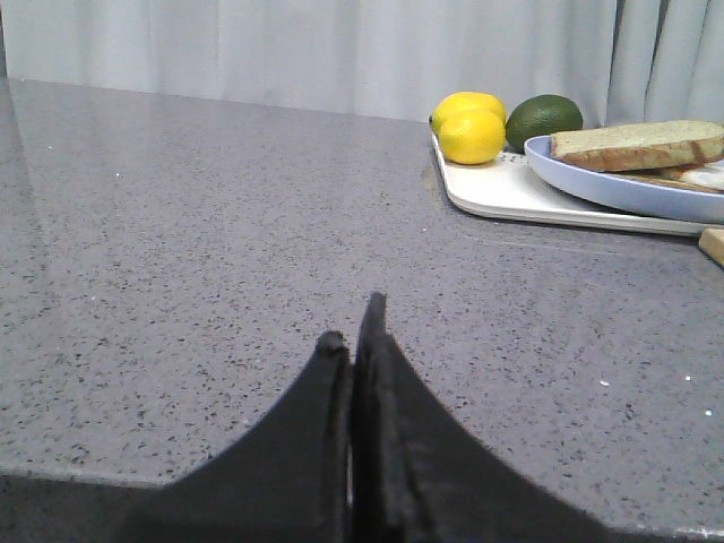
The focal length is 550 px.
Which is farther out, the spot at <518, 151> or the spot at <59, 308>?
the spot at <518, 151>
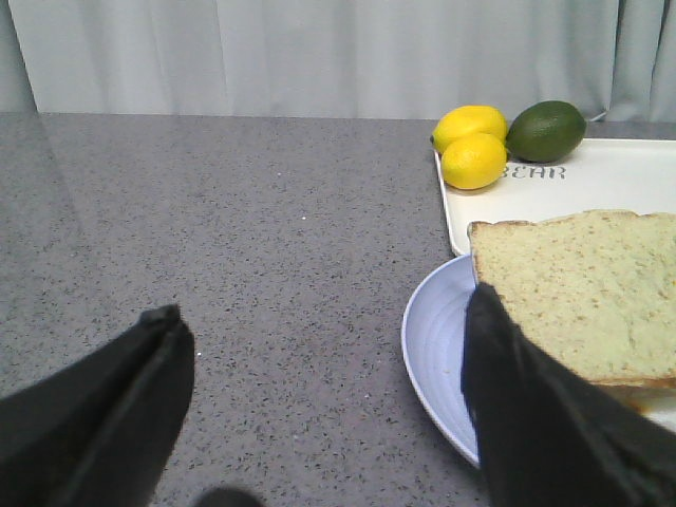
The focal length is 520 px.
Which is farther out, the spot at <406, 293> or the spot at <577, 53>?
the spot at <577, 53>
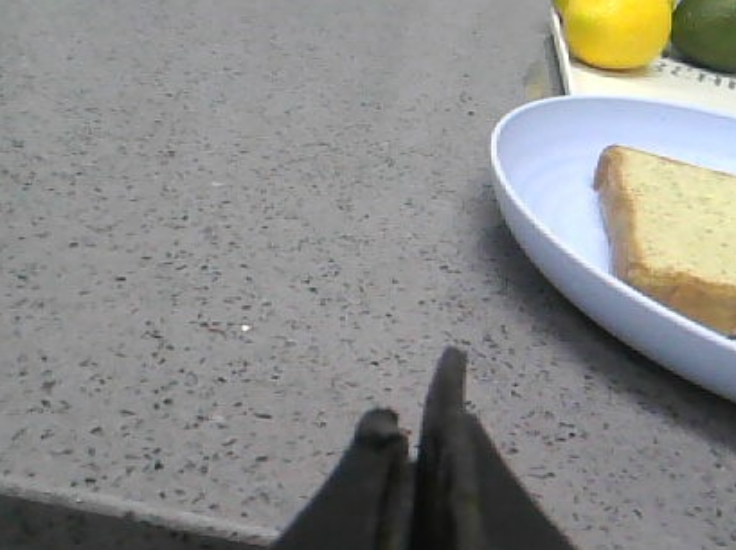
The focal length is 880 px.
Which is farther out, the spot at <648, 518> or the spot at <706, 162>?
the spot at <706, 162>
